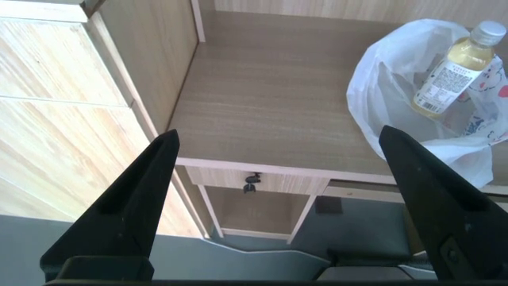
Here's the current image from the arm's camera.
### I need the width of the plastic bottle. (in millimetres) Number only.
59

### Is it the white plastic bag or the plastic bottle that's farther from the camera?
white plastic bag

